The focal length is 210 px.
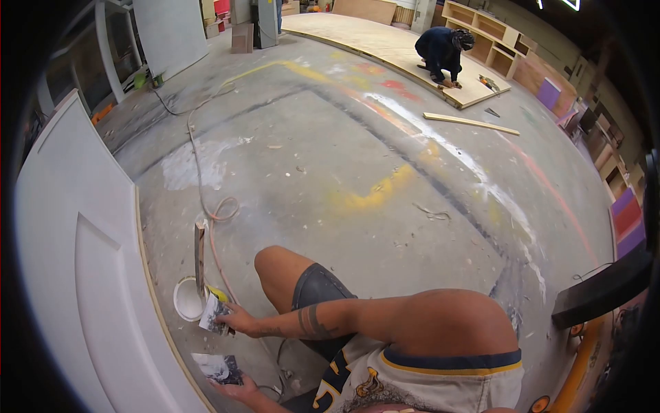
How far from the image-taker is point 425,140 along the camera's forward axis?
1.31m

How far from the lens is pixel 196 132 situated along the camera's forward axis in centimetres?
126.4

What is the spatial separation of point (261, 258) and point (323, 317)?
0.891ft

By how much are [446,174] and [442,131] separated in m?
0.47

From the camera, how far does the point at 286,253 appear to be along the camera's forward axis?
578mm

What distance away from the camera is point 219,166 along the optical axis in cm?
109.6

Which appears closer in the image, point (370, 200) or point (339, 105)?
point (370, 200)

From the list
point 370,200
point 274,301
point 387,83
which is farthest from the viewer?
point 387,83

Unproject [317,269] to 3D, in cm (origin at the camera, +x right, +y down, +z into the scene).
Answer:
(-5.8, 17.8, 54.9)

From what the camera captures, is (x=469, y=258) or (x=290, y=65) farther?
(x=290, y=65)

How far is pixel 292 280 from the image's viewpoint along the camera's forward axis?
51.3 cm

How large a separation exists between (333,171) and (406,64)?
5.974ft

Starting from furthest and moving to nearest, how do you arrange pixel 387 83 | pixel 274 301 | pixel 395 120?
pixel 387 83
pixel 395 120
pixel 274 301

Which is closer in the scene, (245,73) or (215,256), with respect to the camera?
(215,256)

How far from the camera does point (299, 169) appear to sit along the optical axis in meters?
1.10

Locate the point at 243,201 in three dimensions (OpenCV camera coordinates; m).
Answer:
(-0.469, -0.011, 0.966)

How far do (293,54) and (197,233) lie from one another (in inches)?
99.20

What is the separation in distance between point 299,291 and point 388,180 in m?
0.78

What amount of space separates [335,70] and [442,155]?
138.4cm

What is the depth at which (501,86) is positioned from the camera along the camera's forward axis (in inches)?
86.37

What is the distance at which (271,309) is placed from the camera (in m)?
0.71

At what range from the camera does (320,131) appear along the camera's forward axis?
4.200ft

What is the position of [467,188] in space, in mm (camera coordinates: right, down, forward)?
(783, -93, 1108)
